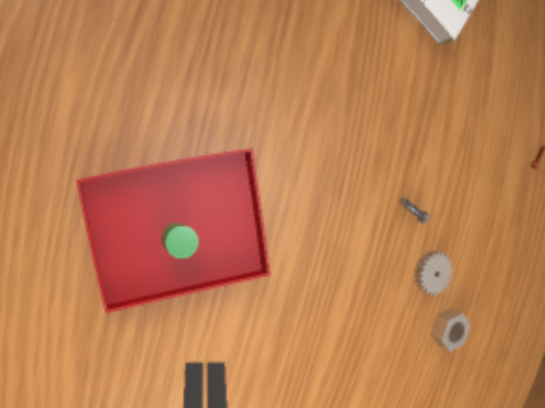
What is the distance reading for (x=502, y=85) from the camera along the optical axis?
0.480 metres

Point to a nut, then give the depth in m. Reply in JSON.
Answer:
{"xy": [442, 330], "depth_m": 0.448}

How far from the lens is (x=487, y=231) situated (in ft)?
1.587

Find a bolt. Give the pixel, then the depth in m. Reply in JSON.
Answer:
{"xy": [414, 210], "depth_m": 0.428}

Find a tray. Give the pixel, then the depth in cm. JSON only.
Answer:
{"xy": [165, 201], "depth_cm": 34.6}

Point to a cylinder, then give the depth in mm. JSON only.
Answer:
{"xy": [180, 240], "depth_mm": 329}

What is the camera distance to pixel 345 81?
40.1 cm

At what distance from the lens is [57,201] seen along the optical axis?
31.7 cm

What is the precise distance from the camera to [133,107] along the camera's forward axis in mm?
335

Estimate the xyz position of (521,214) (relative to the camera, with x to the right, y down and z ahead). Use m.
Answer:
(0.307, -0.001, 0.506)

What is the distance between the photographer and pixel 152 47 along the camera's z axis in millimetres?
337

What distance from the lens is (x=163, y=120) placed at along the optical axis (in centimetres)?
34.4

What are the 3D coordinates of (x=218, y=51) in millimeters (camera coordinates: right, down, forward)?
(-41, -126, 357)

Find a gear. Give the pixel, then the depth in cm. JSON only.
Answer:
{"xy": [433, 272], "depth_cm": 44.1}

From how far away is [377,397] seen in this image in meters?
0.445
